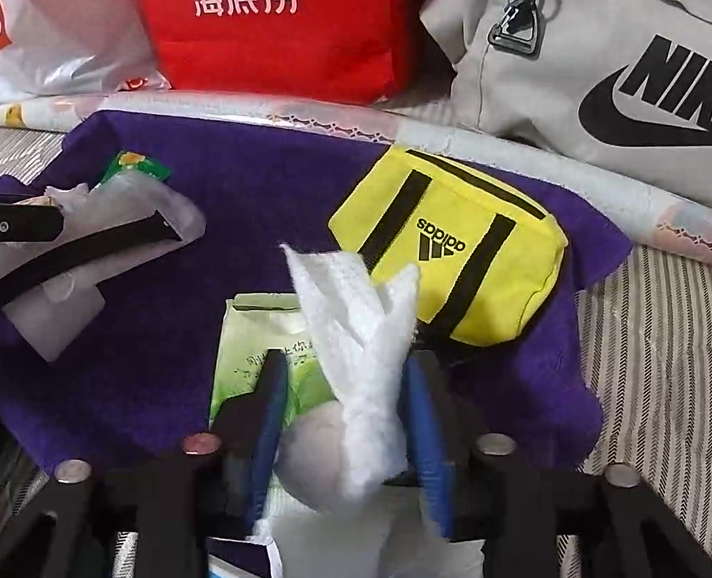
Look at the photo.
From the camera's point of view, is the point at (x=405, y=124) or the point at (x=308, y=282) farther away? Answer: The point at (x=405, y=124).
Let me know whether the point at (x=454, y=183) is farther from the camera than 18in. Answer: No.
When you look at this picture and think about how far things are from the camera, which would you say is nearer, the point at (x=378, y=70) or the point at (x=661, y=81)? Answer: The point at (x=661, y=81).
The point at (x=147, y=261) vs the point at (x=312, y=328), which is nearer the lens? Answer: The point at (x=312, y=328).
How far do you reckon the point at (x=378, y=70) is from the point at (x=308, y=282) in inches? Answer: 8.4in.
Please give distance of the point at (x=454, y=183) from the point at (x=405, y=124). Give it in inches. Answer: 2.5in.
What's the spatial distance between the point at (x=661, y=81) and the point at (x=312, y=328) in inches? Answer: 9.0in.
